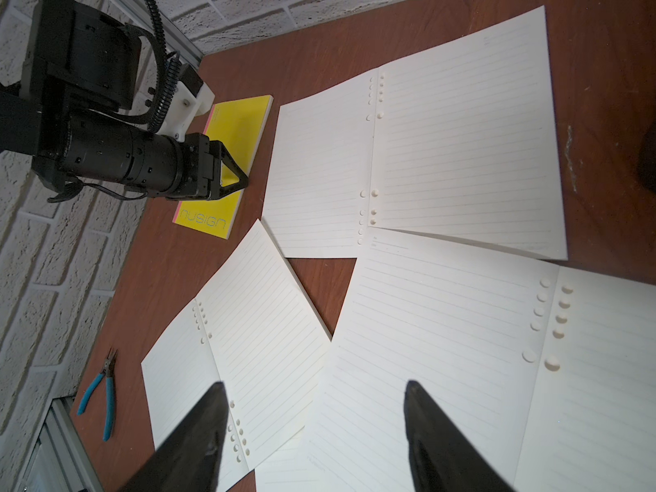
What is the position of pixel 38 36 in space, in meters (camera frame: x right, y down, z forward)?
(-0.215, -0.145, 0.197)

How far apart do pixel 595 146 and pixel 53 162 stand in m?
0.43

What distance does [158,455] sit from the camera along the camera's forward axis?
65 millimetres

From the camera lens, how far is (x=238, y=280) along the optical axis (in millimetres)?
353

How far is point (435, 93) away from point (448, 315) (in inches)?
7.88

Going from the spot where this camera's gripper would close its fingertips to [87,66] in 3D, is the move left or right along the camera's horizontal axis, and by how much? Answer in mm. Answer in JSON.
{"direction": "left", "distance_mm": 193}

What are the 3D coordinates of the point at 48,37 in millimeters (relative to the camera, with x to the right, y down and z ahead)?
(-210, -146, 200)

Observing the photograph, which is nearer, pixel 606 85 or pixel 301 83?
pixel 606 85

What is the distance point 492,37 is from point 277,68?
287 millimetres

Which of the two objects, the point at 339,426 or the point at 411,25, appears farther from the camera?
the point at 411,25

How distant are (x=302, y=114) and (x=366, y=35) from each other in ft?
0.38

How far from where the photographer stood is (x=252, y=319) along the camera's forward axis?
1.070ft

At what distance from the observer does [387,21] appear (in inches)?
12.99

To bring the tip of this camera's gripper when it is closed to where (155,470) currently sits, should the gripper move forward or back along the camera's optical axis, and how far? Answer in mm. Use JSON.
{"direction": "back", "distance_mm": 35}

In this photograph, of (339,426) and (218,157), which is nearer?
(339,426)

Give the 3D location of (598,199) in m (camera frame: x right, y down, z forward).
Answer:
(0.189, -0.030, 0.196)

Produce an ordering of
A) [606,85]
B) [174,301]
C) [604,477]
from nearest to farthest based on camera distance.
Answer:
[604,477] → [606,85] → [174,301]

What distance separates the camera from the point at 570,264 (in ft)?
0.64

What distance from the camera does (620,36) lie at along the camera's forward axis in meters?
0.21

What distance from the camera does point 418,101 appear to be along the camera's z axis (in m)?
0.28

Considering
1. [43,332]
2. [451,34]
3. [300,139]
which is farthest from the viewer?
[43,332]

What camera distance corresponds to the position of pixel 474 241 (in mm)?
228

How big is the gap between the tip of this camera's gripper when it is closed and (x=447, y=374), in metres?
0.16

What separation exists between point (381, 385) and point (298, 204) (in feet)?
0.66

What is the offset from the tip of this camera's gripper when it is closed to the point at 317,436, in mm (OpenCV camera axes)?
(-9, 113, 159)

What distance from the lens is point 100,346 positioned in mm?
500

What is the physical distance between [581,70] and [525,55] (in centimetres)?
4.4
